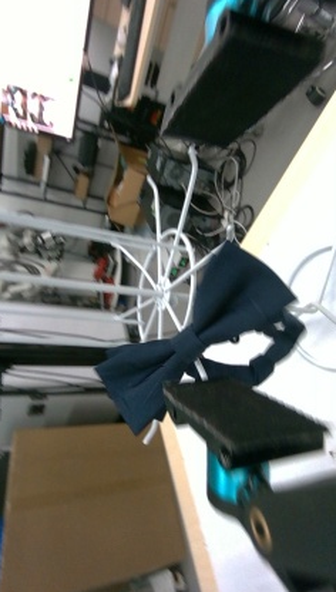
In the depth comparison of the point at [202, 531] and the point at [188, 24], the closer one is the point at [202, 531].
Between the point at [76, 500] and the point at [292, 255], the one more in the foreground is the point at [292, 255].
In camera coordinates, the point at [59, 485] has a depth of 1.68 m.
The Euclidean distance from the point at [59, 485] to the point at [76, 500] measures 0.12 m.
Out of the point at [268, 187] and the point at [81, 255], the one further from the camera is the point at [81, 255].
